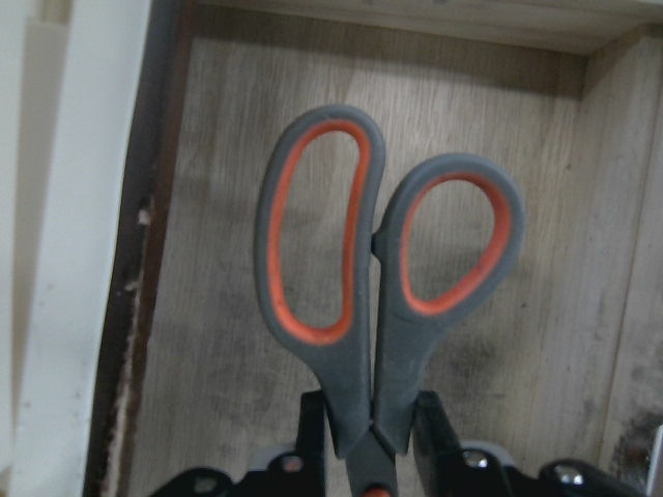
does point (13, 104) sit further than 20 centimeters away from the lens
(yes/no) no
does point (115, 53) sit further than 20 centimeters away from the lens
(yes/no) no
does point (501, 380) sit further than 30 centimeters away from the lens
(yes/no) no
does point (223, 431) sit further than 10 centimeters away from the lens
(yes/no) yes
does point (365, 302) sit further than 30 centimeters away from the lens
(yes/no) no
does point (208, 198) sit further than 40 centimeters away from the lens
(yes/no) no
